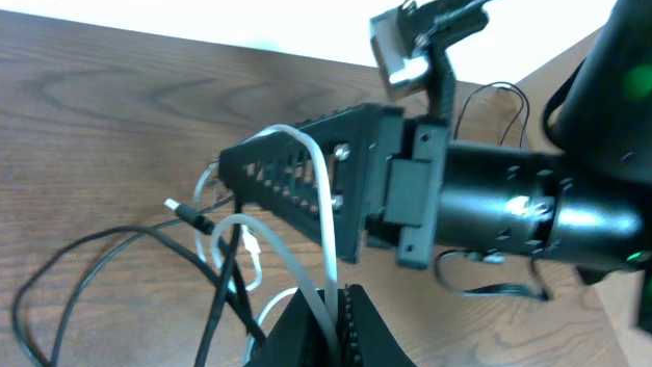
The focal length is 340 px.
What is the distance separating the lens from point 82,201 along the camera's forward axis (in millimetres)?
354

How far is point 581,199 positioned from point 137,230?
1.283 feet

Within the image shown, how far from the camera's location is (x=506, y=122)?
86.3cm

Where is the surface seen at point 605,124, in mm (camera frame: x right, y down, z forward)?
(108, -23, 127)

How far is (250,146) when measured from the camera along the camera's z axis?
0.16m

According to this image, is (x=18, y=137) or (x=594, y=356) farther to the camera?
(x=594, y=356)

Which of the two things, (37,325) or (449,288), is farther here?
(449,288)

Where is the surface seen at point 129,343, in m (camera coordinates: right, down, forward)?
(-0.193, 0.157, 0.331)

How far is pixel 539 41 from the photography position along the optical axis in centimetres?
74.6

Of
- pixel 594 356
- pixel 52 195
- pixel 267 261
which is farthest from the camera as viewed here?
pixel 594 356

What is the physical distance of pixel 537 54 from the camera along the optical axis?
2.637ft

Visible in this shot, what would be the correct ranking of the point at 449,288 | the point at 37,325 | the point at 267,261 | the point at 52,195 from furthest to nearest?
the point at 449,288, the point at 267,261, the point at 52,195, the point at 37,325

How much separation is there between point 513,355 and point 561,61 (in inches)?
27.49

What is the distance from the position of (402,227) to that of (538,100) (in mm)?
926

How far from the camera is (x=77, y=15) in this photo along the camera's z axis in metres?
0.41

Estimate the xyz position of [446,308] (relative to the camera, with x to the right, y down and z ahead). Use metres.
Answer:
(0.196, 0.203, 0.542)

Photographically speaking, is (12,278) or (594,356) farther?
(594,356)

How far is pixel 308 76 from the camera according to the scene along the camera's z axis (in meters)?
0.58

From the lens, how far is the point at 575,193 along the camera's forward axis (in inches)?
5.78

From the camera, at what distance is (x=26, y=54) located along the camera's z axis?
378 millimetres

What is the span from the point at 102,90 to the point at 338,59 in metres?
0.39

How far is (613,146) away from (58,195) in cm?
44.3

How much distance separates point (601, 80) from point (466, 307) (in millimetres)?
521
